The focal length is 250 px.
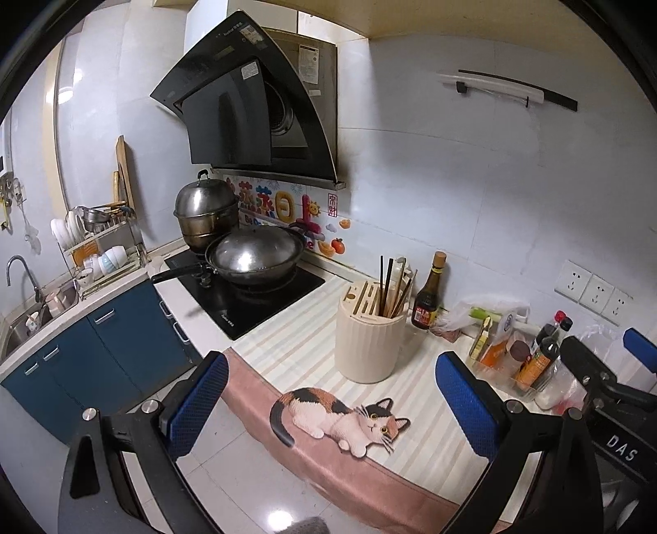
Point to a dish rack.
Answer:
(99, 242)

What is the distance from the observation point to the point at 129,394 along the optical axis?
1044 millimetres

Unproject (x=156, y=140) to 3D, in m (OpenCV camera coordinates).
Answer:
(-0.820, -0.657, 0.839)

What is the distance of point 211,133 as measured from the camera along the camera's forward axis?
0.732 meters

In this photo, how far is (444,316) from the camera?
2.324ft

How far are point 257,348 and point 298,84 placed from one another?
692mm

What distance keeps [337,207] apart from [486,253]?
19.71 inches

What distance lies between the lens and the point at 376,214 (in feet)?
2.451

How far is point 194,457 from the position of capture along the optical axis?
3.091ft

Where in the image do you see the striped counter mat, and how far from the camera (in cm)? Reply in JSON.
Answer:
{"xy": [431, 415], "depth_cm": 48.6}

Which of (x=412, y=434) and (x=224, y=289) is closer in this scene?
(x=412, y=434)

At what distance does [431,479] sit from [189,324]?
0.799 metres

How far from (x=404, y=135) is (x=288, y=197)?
0.548 m

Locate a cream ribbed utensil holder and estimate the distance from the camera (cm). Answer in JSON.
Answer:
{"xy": [370, 341], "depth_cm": 48.3}

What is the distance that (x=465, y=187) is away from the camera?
531 mm

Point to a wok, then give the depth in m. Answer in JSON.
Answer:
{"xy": [255, 257], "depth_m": 0.760}

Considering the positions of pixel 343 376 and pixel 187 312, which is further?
pixel 187 312

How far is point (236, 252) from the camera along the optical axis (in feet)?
2.481

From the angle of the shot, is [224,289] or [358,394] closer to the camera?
[358,394]

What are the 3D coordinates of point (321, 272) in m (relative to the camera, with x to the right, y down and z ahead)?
(-0.033, -0.024, 0.977)

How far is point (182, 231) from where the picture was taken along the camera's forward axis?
955 millimetres

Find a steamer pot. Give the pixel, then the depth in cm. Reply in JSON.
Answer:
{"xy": [205, 218], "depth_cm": 91.5}
